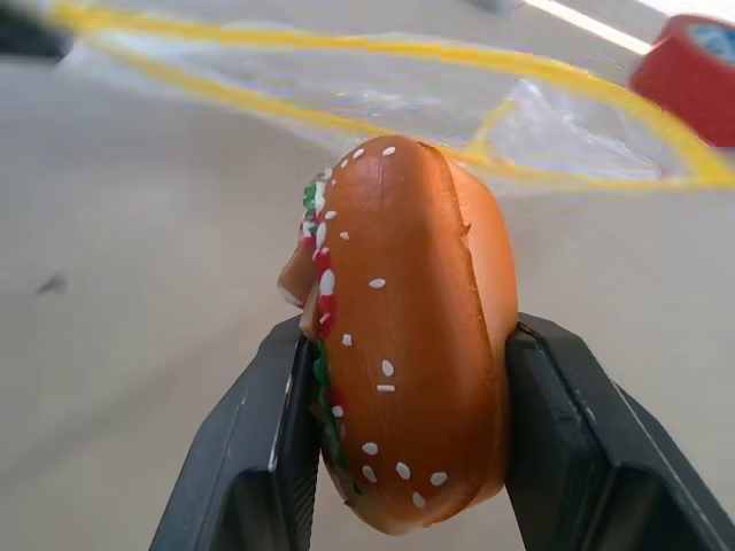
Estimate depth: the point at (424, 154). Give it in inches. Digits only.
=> 3
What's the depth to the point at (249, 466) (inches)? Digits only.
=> 2
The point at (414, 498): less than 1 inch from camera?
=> no
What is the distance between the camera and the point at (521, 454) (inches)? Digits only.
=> 3
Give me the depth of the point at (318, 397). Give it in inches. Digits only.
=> 3
